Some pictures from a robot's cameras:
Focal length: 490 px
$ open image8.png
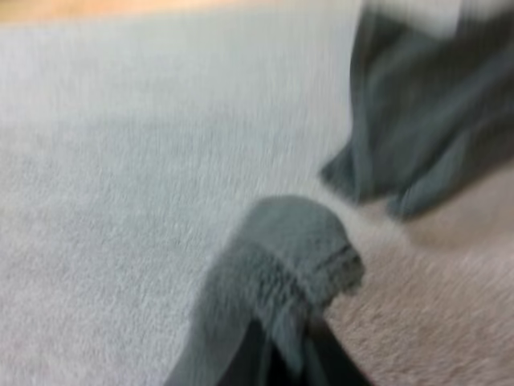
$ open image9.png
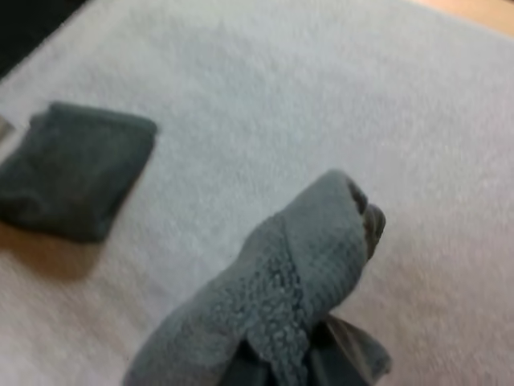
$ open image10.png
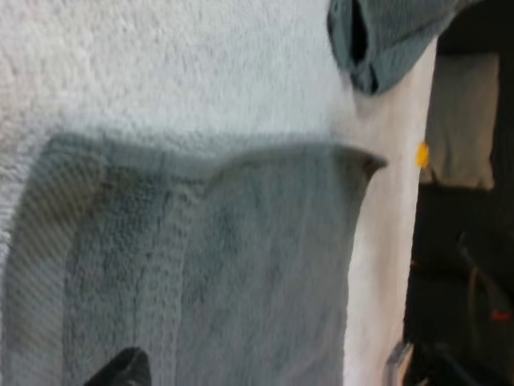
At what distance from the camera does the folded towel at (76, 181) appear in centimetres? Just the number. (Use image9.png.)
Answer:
47.2
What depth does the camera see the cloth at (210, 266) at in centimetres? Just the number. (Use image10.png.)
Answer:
13.8
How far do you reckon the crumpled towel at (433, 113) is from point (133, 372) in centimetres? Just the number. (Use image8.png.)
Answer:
29.9
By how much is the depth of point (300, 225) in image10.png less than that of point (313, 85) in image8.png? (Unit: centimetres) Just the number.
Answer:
24.8
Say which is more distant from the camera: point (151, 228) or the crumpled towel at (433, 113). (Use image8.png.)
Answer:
point (151, 228)
